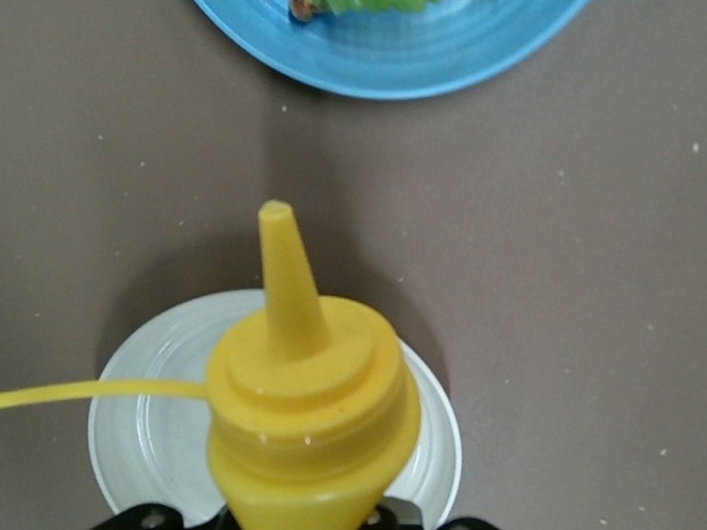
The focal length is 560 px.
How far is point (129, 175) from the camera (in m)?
0.279
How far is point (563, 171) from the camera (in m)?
0.272
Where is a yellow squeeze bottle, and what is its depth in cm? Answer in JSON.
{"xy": [310, 384], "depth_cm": 10.1}
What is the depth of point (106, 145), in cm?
27.5
